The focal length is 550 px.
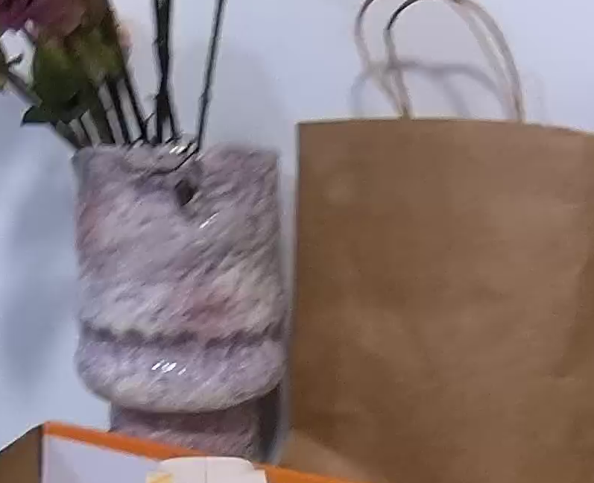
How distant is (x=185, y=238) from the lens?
290 mm

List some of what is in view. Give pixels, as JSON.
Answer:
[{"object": "box", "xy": [220, 475]}]

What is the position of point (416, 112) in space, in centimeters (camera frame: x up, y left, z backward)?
(8.9, -8.2, -36.6)

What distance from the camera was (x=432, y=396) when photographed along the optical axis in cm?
30.4

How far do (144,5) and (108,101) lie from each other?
17.4cm

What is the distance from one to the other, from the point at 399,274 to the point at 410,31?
17.1cm

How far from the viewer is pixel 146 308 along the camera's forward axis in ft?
0.951

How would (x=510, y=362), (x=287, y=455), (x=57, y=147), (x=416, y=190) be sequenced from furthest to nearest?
(x=57, y=147) → (x=287, y=455) → (x=416, y=190) → (x=510, y=362)

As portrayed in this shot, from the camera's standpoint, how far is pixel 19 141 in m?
0.484

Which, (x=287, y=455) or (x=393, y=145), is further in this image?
(x=287, y=455)

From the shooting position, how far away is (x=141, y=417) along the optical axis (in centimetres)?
31.9

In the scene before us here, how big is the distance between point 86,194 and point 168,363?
0.110 meters

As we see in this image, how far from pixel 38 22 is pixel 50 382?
1.266 ft

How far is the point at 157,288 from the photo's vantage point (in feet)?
0.952

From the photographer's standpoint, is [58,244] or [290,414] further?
[58,244]

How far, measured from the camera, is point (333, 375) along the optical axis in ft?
1.109

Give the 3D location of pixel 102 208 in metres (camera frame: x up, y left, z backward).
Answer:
(0.021, 0.106, -0.295)

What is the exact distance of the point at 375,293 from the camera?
327mm
